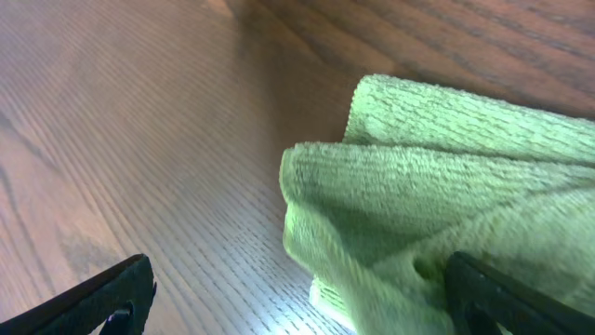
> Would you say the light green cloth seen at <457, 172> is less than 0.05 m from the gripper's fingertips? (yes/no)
no
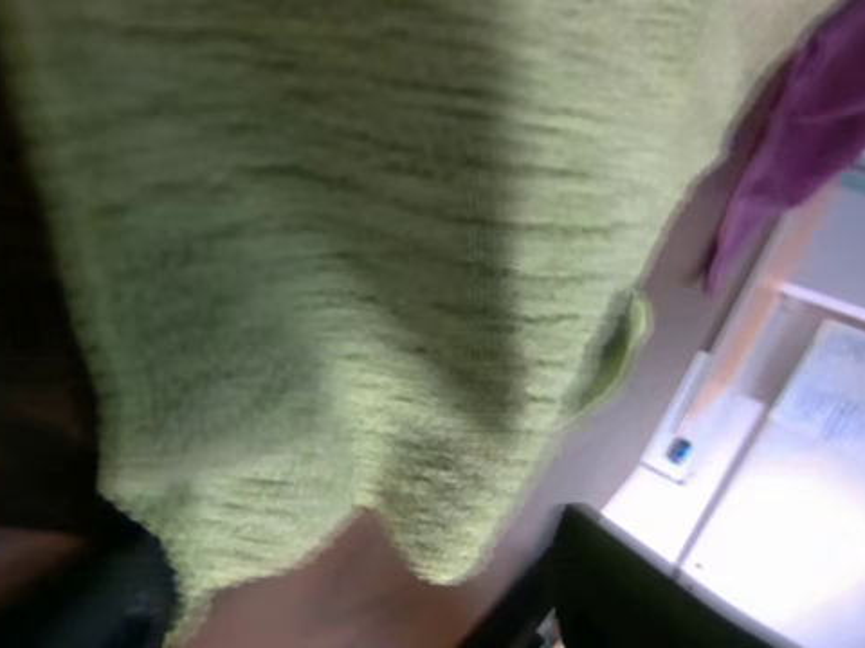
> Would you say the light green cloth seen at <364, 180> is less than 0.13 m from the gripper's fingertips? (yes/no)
yes
